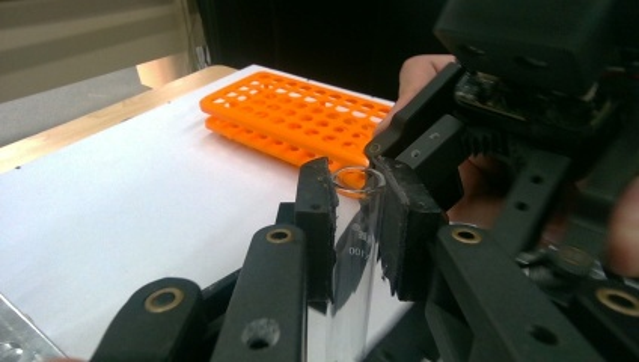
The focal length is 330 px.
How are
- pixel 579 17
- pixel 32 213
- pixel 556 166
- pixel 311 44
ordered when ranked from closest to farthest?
pixel 579 17 < pixel 556 166 < pixel 32 213 < pixel 311 44

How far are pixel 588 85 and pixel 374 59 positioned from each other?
42.00 inches

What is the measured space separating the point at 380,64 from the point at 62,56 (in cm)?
126.7

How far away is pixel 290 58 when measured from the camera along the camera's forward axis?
1328 millimetres

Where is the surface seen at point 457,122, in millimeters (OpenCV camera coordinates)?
(53, -22, 125)

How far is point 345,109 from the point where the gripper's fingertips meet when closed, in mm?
290

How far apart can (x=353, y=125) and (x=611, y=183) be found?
0.895 ft

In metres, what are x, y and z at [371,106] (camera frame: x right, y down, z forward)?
(0.063, -0.090, 0.393)

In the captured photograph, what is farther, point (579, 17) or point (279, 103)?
point (279, 103)

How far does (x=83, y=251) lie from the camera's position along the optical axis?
0.272 metres

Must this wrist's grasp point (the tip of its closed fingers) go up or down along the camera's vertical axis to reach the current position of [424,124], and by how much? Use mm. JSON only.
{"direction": "up", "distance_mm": 26}

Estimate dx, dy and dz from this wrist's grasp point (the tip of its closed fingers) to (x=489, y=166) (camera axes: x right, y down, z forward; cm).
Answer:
(7.0, -0.9, 4.2)

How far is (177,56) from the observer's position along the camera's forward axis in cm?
174.2

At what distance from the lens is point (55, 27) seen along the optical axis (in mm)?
1251

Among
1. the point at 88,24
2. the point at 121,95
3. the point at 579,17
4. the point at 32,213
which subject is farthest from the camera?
the point at 121,95

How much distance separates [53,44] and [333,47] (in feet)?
3.601

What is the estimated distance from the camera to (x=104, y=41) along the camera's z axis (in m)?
1.409

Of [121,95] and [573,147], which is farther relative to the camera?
[121,95]

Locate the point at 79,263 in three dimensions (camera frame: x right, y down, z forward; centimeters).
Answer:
(-19.4, 6.6, 26.2)

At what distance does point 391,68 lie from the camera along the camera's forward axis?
1.057m

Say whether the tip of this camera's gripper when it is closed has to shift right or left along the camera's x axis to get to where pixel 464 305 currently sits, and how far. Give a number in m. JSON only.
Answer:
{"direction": "right", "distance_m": 0.017}

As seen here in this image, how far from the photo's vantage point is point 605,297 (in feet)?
0.201

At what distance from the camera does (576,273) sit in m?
0.084

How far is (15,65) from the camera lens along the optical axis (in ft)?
3.956

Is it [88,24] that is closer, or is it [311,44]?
[311,44]

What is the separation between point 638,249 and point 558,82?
0.170 feet

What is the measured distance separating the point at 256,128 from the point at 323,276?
0.293m
